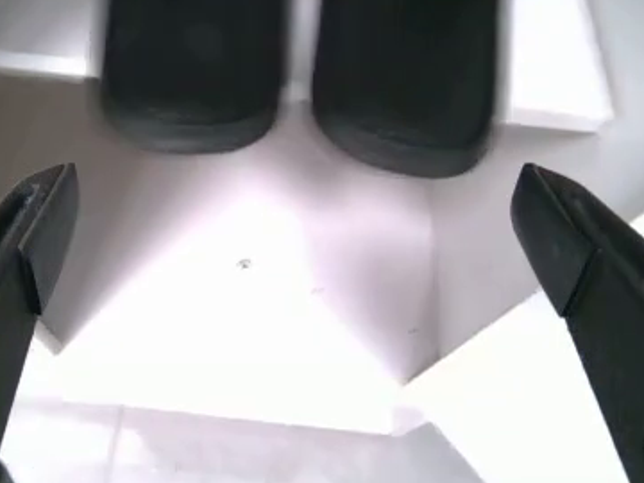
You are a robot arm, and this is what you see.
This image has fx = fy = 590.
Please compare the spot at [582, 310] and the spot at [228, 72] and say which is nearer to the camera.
The spot at [582, 310].

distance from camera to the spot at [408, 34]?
Around 215 mm.

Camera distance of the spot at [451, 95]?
Around 210 mm.

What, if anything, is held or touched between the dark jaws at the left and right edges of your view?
nothing clearly visible between them

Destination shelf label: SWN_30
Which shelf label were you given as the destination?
SWN_30

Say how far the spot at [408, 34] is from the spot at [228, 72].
Around 68 mm.

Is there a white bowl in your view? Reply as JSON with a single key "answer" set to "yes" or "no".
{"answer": "no"}

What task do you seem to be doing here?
can't tell for sure; possibly handling items at a white shelf

